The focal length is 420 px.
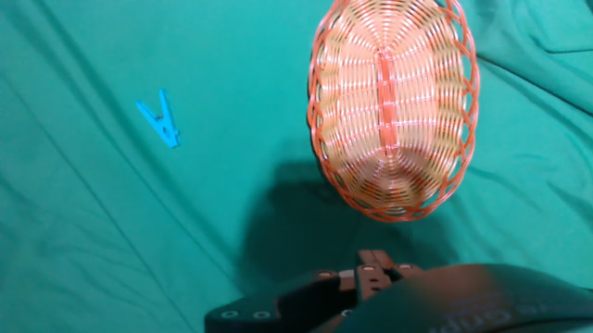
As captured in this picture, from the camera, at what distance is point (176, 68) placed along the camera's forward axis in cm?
40.3

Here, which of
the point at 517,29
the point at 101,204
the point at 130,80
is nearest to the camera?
the point at 517,29

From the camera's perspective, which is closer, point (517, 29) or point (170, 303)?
point (517, 29)

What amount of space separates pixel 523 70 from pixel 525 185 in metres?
0.112

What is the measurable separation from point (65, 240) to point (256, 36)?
0.289m

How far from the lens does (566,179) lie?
41.6cm

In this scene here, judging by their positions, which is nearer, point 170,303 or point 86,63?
point 86,63

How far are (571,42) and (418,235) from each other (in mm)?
232

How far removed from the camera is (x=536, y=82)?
0.398 metres

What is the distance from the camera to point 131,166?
0.421m

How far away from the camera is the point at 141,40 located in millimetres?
398

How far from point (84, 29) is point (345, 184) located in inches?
11.26

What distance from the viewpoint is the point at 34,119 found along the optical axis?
0.413 m

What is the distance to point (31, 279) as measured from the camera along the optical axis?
0.451m

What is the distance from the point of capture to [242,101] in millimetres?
409

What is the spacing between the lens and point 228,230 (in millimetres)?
435

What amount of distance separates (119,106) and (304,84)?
181 millimetres

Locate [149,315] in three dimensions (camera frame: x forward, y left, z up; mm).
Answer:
(457, 166, -161)

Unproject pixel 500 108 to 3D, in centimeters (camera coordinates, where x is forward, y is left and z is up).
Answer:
(40.6, -19.1, 5.8)

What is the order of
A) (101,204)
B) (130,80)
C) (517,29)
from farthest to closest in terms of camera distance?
(101,204) → (130,80) → (517,29)

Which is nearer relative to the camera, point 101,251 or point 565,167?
point 565,167

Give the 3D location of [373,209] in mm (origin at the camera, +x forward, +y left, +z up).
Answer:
(389, -66, -38)

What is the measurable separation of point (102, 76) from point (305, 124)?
20.0 cm
